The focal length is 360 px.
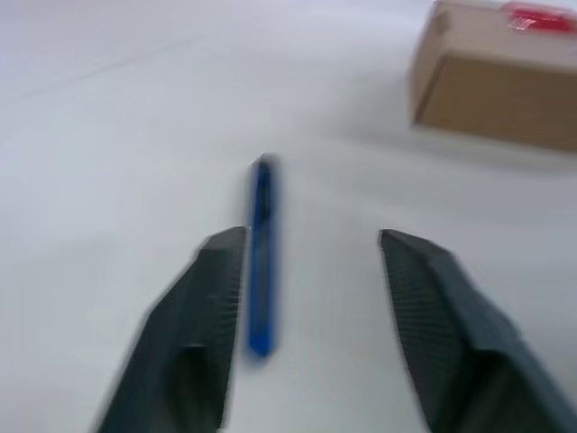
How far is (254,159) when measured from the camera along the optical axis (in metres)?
0.207

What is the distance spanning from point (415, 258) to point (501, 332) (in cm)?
2.1

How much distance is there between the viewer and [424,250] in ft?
0.250

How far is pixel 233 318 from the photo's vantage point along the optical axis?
0.248 feet

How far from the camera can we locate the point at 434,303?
6.8cm

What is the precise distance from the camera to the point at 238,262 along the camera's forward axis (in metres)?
0.082

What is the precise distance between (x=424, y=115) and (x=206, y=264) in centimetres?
22.2

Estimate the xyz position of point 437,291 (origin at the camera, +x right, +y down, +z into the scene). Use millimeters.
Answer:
(29, 14, 66)

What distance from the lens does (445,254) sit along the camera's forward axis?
0.249 feet

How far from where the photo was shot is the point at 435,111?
0.243 m

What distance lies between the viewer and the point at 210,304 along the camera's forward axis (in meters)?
0.065

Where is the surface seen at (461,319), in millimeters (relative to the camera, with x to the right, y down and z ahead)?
(31, 18, 62)

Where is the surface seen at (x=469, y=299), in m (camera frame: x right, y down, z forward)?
(0.034, 0.015, 0.065)

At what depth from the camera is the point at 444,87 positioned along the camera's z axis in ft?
0.755
